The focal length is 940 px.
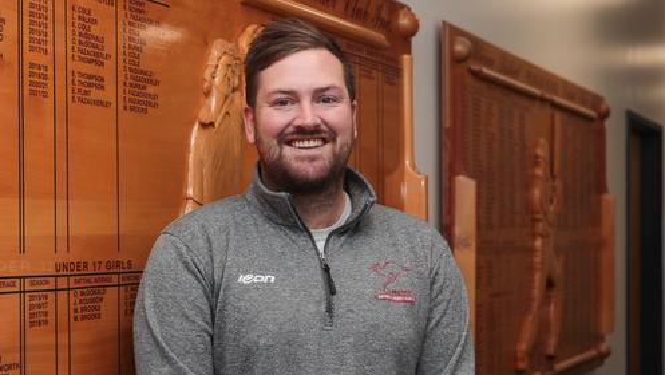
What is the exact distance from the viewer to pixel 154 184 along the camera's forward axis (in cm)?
158

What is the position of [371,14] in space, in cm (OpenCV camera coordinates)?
(9, -42, 226)

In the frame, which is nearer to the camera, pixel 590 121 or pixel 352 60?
pixel 352 60

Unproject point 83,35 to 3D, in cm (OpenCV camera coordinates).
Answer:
(-39, -24, 144)

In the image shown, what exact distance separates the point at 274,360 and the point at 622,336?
3499 mm

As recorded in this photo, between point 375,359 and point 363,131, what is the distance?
79cm

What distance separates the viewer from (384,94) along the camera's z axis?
2312mm

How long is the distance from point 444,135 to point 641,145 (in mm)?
2940

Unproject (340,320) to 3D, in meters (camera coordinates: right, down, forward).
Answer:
(0.01, 0.21, 1.50)

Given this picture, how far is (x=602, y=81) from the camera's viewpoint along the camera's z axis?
14.1ft

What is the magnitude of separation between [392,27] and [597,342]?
213 cm

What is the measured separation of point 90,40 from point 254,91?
295 mm

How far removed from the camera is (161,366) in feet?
4.45

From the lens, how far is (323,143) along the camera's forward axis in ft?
5.17

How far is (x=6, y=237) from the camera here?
4.25ft

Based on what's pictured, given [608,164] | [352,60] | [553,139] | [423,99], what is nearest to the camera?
[352,60]

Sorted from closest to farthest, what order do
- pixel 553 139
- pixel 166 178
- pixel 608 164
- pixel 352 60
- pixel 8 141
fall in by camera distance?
pixel 8 141
pixel 166 178
pixel 352 60
pixel 553 139
pixel 608 164

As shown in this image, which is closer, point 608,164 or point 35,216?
point 35,216

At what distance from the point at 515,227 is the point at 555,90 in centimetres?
66

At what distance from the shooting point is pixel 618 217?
451 centimetres

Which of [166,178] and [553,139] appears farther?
[553,139]

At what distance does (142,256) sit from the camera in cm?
156

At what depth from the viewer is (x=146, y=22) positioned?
5.13 ft
